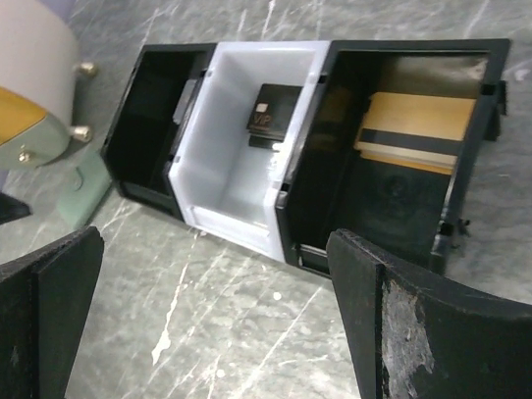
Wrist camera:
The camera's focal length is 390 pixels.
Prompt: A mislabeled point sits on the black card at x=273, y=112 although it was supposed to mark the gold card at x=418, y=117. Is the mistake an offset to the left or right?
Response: Left

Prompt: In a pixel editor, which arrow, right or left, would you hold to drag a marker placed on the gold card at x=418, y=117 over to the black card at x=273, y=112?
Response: Left

